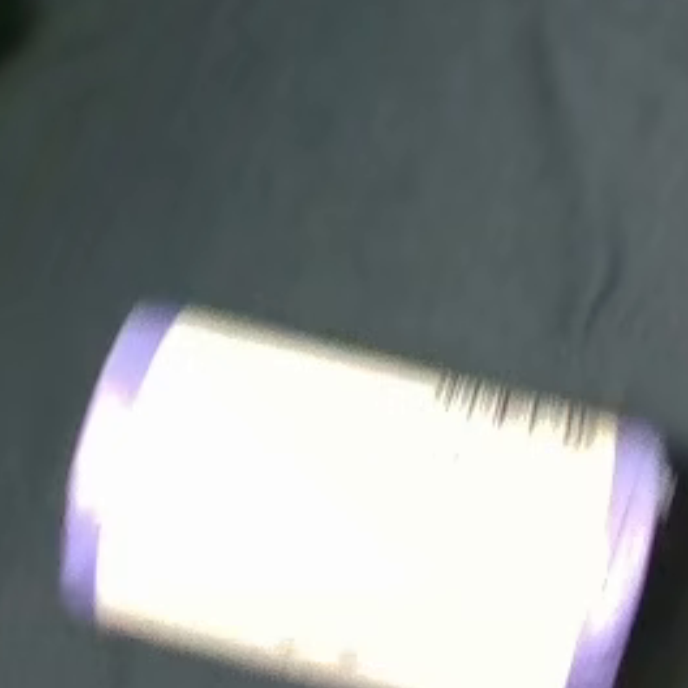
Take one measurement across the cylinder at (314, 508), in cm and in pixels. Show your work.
Actual span ≈ 11.6 cm
Edge pixels: (80, 442), (637, 599)
Span in pixels = sqrt((637 - 80)^2 + (599 - 442)^2) = 579 px
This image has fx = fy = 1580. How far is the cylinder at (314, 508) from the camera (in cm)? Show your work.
Distance = focal length * actual span / span in pixels = 1580 * 11.6 / 579 = 31.7 cm
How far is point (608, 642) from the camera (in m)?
0.311
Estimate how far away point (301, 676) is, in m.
0.361
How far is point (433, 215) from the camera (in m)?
0.408
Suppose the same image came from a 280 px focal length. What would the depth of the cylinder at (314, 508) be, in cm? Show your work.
Distance = focal length * actual span / span in pixels = 280 * 11.6 / 579 = 5.6 cm
